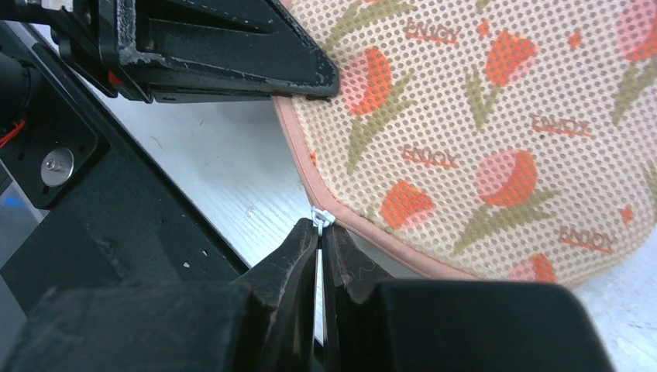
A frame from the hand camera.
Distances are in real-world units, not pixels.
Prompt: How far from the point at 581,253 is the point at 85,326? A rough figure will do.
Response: 149 mm

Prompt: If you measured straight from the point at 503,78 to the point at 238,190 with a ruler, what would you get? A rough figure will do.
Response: 157 mm

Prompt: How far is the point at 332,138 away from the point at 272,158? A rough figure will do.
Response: 85 mm

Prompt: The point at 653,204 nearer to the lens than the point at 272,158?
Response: Yes

